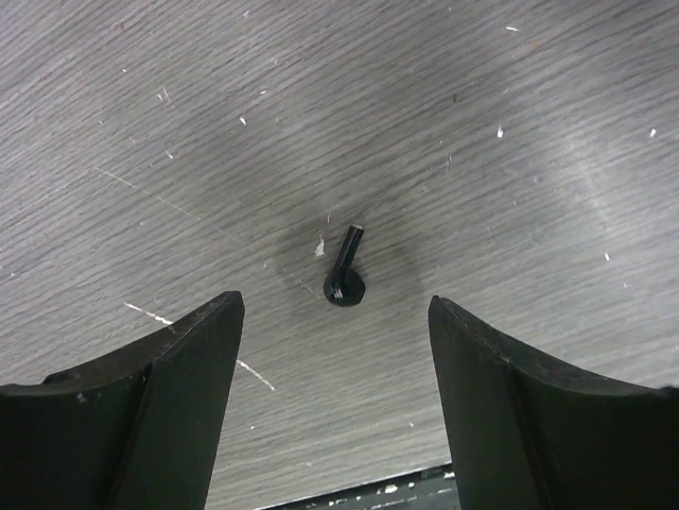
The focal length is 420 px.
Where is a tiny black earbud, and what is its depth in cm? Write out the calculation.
Position in the image: (343, 286)
Endpoints: (344, 240), (344, 306)
Apparent size = 306 - 240 = 66 px
Real size ≈ 2.6 cm
Distance from the camera = focal length · real size / apparent size = 420 · 2.6 / 66 = 16.5 cm
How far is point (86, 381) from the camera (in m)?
0.071
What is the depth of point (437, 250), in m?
0.161
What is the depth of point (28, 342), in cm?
20.7
